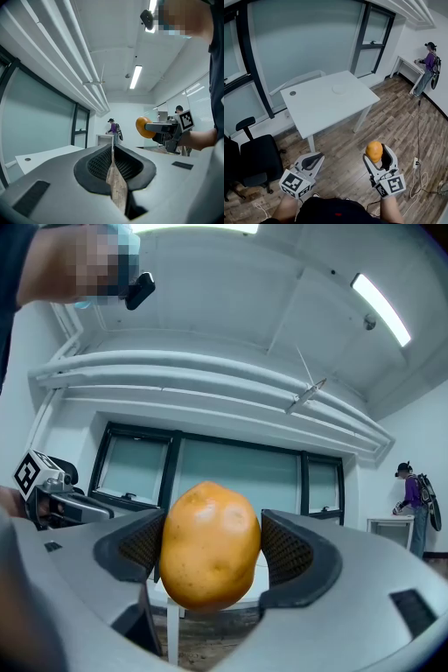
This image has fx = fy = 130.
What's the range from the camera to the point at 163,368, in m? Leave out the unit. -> 1.00
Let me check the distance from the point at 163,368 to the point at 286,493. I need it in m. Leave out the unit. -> 2.02
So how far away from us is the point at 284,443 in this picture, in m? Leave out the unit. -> 1.64
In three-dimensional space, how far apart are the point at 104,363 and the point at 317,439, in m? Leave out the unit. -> 2.52
